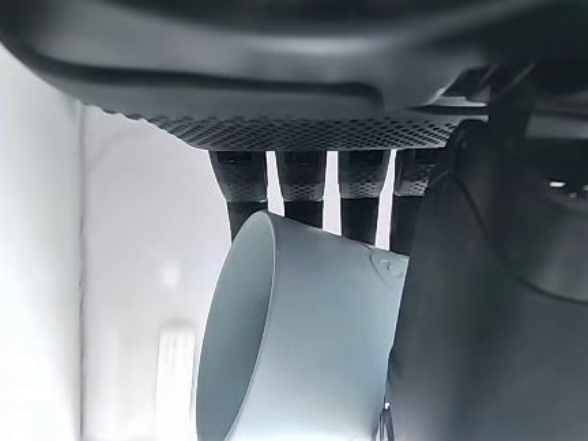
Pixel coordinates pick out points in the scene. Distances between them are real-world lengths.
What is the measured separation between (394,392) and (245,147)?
0.07 metres

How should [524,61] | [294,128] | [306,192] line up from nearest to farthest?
[524,61]
[294,128]
[306,192]

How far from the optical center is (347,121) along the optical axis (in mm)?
81

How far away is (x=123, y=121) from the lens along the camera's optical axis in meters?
0.79

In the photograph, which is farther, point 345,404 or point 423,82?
point 345,404

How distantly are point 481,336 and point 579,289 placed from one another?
16 millimetres

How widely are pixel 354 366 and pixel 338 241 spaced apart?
0.119 feet

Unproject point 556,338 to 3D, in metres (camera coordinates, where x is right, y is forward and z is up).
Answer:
(0.038, 0.056, -0.017)

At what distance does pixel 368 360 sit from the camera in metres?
0.10

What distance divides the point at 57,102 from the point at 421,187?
0.57 metres

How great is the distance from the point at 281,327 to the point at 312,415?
0.073 ft

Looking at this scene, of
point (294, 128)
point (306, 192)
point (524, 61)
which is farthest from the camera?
point (306, 192)

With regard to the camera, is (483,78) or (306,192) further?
(306,192)

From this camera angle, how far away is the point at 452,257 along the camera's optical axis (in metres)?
0.07

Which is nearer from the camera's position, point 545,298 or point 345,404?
point 545,298

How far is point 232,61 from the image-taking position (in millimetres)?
57

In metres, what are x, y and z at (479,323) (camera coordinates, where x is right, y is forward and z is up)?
(0.029, 0.062, -0.016)

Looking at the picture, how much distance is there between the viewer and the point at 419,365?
0.07m

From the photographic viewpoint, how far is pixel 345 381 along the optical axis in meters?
0.10

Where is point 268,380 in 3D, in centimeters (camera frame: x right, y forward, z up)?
(-0.6, 9.6, -3.7)

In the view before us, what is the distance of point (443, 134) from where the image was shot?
0.302 ft

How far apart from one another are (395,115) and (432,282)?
0.106 ft

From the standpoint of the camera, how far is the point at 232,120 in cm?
7.9
